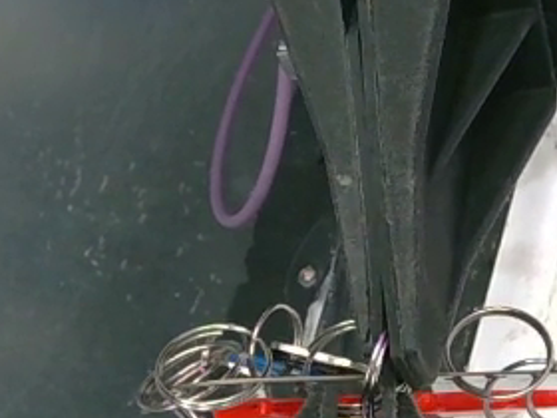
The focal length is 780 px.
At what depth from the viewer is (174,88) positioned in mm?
571

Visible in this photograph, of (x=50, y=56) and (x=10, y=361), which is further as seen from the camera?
(x=50, y=56)

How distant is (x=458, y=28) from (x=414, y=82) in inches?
1.38

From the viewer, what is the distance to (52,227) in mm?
587

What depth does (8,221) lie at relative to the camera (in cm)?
61.4

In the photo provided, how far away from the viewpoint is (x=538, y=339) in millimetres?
377

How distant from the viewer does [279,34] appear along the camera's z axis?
536 mm

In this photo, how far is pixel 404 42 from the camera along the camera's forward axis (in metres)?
0.134

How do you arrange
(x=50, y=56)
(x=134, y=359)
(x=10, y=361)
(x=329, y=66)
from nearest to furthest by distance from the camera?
1. (x=329, y=66)
2. (x=134, y=359)
3. (x=10, y=361)
4. (x=50, y=56)

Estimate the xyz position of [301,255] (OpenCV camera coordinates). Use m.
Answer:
(0.014, 0.028, 0.466)

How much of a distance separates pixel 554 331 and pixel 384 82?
0.913ft

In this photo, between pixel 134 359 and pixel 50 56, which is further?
pixel 50 56

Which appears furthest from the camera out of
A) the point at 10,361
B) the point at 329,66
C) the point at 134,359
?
the point at 10,361

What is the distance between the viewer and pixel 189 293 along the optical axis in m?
0.501

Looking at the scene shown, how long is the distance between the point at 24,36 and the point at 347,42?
1.938ft

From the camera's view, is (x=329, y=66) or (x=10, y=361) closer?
(x=329, y=66)

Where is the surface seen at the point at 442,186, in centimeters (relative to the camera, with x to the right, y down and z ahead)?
(3.2, -0.4, 15.1)

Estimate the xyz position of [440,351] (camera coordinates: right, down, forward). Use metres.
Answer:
(0.031, 0.027, 0.145)

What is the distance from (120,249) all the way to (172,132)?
87 mm

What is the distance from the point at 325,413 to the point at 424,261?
33mm

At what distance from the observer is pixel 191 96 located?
0.558 metres

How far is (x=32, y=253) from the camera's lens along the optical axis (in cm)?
58.9

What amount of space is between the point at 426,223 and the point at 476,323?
0.897ft
